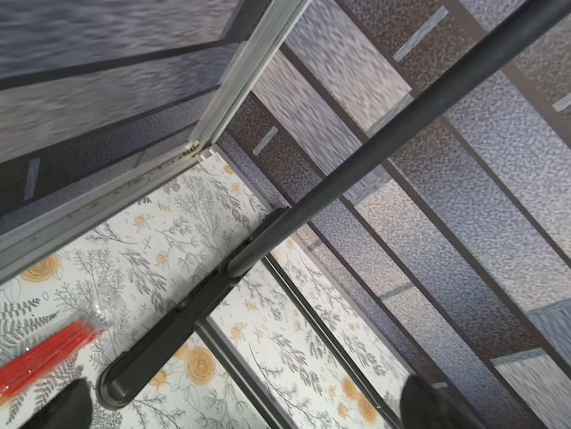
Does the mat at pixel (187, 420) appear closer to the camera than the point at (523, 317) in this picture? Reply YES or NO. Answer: YES
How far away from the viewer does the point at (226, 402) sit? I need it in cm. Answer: 37.7 centimetres
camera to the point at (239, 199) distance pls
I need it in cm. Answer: 56.6 centimetres
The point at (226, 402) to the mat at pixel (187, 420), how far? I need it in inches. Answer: 2.1 inches
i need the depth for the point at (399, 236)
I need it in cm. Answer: 57.1 centimetres
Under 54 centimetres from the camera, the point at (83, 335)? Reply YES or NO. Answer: YES
